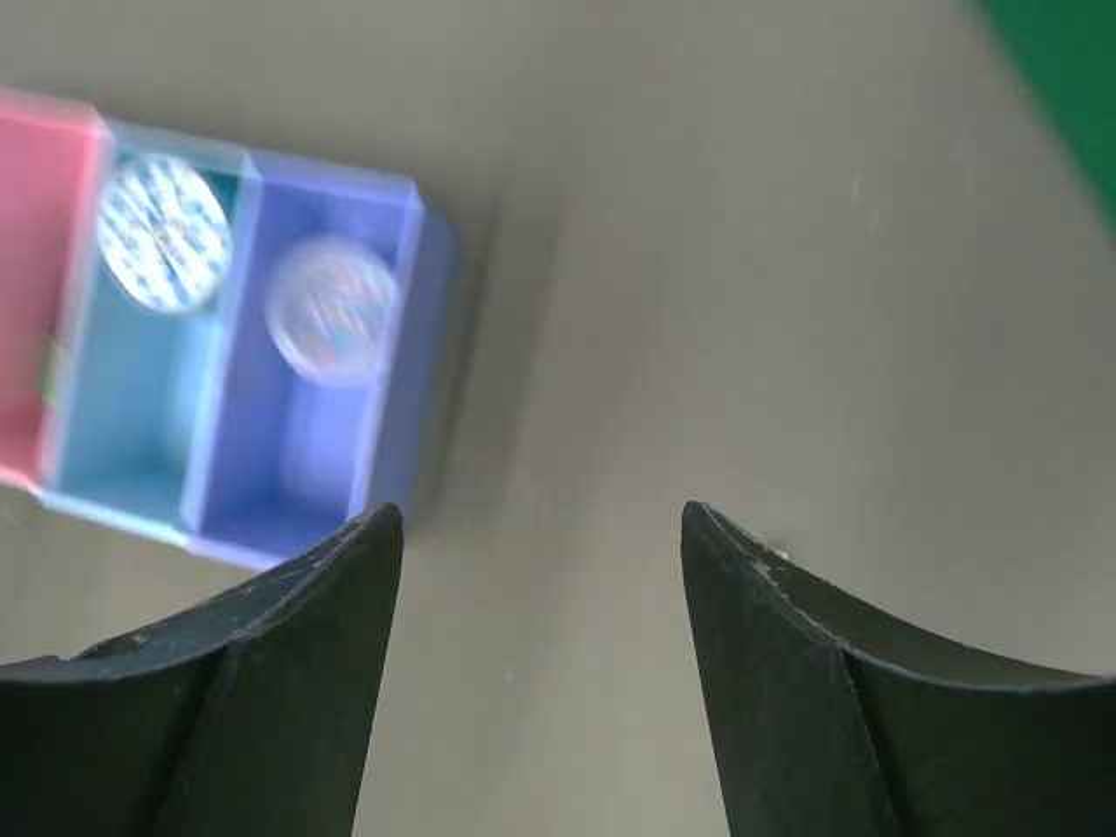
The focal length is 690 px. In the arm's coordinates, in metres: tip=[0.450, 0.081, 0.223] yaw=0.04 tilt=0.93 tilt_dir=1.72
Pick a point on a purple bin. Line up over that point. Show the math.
Purple bin: at (304, 452)
Going straight down, the gripper lands at: (603, 483)
Gap right in the picture ≈ -0.159 m
Gap up in the picture ≈ 0.015 m
Picture right, in the arm's axes = (cos(yaw), sin(yaw)) = (cos(0.04), sin(0.04)) = (0.999, 0.040)
Picture up, in the arm's axes = (-sin(yaw), cos(yaw)) = (-0.040, 0.999)
Move = gap right * picture right + gap up * picture up = -0.159 * (0.999, 0.040) + 0.015 * (-0.040, 0.999) = (-0.159, 0.009) m
New position = tip + move = (0.450, 0.081) + (-0.159, 0.009) = (0.291, 0.090) m
Distance to move = sqrt((-0.159)^2 + 0.009^2) = 0.159 m
Lined up already (within 0.02 m)? 0.159 >= 0.02, so no
